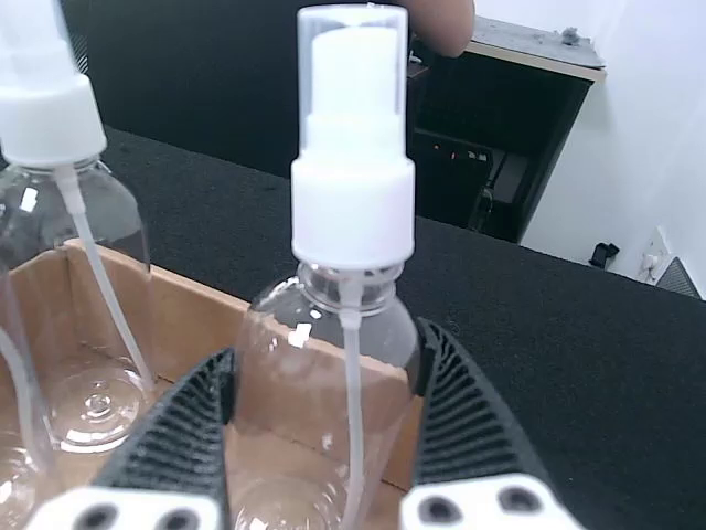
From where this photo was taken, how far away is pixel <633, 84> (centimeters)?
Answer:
123.7 centimeters
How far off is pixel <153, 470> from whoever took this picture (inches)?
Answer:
3.3 inches
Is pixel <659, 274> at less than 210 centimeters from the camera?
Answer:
yes
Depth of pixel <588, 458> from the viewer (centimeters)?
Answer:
20.0 centimeters
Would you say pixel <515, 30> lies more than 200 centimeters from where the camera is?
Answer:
no
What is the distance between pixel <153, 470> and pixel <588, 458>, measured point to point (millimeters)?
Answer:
179 millimeters
